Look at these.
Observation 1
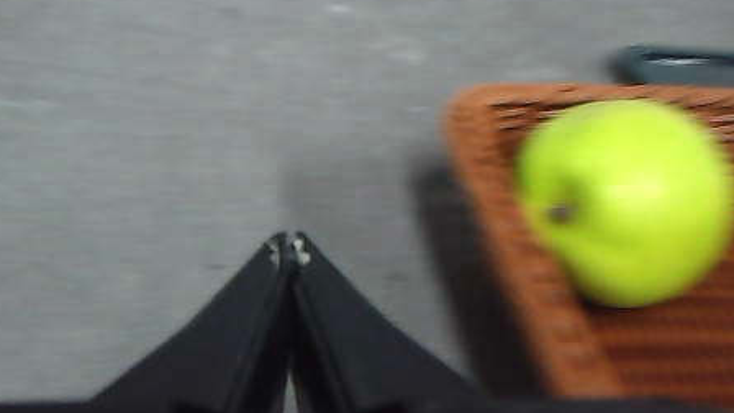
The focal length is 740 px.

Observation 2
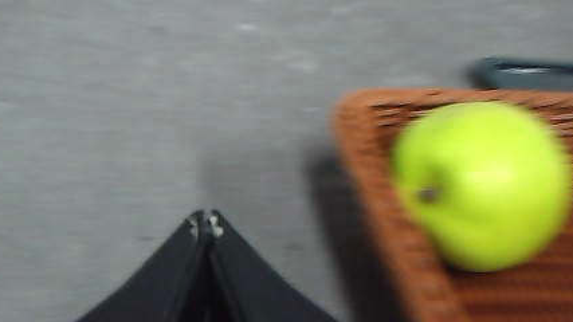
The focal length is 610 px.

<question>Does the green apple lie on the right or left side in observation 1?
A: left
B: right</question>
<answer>B</answer>
